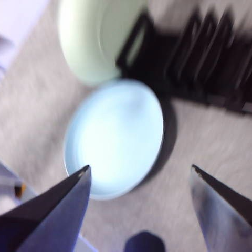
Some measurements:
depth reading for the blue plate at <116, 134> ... 42 centimeters.
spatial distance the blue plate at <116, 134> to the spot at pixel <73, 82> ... 20 centimeters.
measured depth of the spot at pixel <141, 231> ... 33 centimeters.
